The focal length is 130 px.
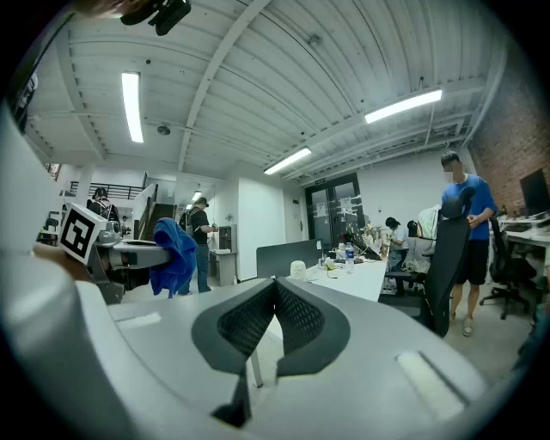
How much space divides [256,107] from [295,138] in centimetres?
102.6

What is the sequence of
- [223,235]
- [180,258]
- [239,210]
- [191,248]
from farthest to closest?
[223,235], [239,210], [191,248], [180,258]

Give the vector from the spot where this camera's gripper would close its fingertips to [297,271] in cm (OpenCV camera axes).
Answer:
(9.6, 17.1, 38.8)

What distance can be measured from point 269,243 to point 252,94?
116.55 inches

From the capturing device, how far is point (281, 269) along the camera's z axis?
2.813ft

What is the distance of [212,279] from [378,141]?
4.68 metres

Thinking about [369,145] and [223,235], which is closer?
[369,145]

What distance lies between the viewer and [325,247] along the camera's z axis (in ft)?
12.96

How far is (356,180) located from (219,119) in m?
3.69

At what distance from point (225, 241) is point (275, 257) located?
2.47 m

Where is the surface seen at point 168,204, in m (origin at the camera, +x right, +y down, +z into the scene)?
(-5.945, -0.628, 6.074)

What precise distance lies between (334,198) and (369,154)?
1.68 metres

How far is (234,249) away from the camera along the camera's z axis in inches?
104.88

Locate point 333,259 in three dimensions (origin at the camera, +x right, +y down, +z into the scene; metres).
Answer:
(0.602, 0.461, 1.241)

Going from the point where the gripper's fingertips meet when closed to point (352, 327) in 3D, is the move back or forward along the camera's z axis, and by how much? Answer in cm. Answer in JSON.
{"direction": "back", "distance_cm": 5.6}

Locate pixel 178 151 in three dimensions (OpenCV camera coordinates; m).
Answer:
(-2.149, -1.410, 2.321)

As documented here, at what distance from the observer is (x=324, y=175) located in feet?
12.26

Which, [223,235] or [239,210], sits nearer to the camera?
[239,210]

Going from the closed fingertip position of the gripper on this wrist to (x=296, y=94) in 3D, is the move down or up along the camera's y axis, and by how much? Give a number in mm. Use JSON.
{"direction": "up", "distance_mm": 1723}

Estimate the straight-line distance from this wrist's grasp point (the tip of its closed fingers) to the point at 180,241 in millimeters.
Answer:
209

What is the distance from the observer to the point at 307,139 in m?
2.38

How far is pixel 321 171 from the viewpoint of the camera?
3837mm

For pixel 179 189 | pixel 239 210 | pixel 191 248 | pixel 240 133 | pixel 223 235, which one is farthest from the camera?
pixel 179 189

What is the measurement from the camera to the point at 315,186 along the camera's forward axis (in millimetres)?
4429

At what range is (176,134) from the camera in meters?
1.83

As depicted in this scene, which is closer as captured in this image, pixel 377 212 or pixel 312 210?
pixel 377 212

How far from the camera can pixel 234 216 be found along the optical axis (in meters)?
2.91
